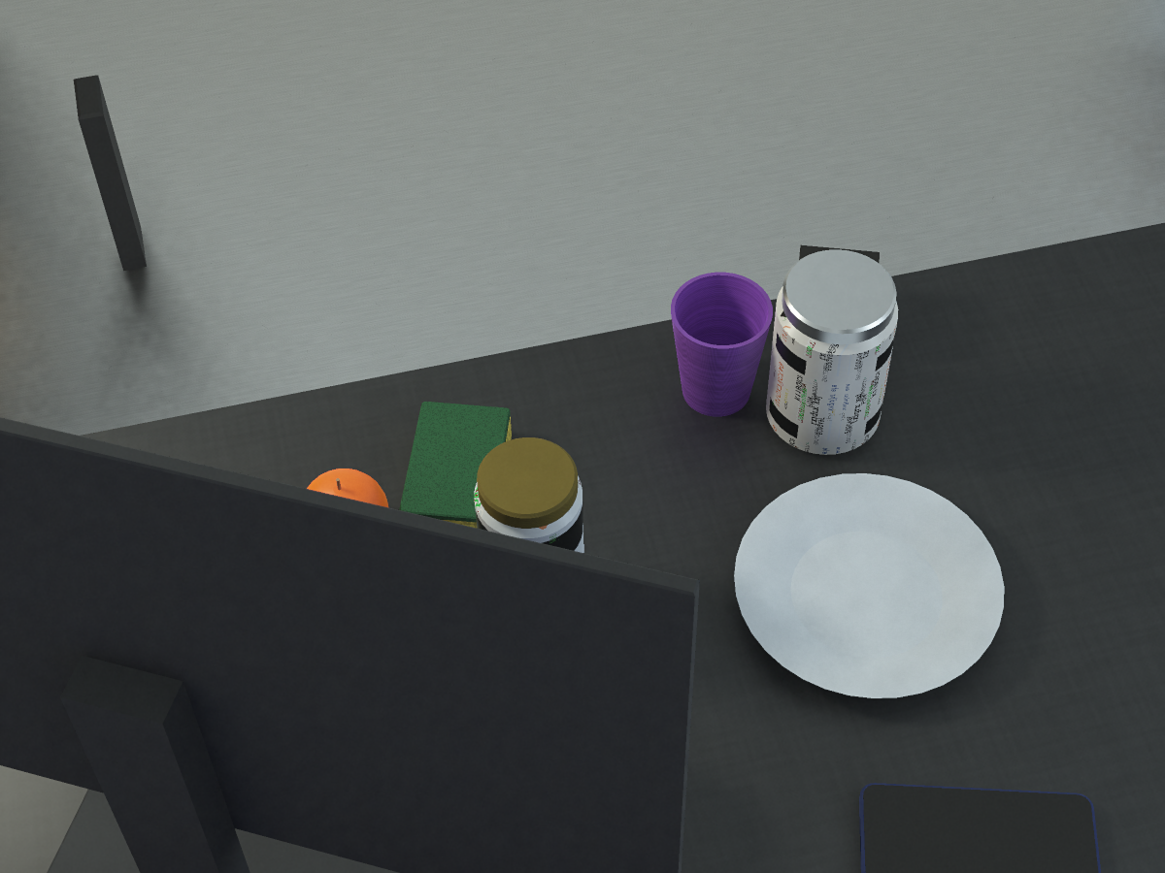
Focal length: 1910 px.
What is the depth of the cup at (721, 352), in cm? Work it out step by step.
Actual size: about 10.5 cm
Opposite edges: (721, 273), (721, 415)
Size in pixels = 415 - 273 = 142 px
Distance = focal length * actual size / size in pixels = 1910 * 10.5 / 142 = 141.2 cm
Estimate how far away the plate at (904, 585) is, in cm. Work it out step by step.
Actual size: about 18.0 cm
Opposite edges: (735, 585), (1003, 585)
Size in pixels = 1003 - 735 = 268 px
Distance = focal length * actual size / size in pixels = 1910 * 18.0 / 268 = 128.3 cm
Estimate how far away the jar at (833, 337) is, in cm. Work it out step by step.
Actual size: about 15.1 cm
Opposite edges: (822, 454), (843, 250)
Size in pixels = sqrt((843 - 822)^2 + (454 - 250)^2) = 205 px
Distance = focal length * actual size / size in pixels = 1910 * 15.1 / 205 = 140.7 cm
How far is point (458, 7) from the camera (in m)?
2.99
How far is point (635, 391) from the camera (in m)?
1.42
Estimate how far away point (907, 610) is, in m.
1.29
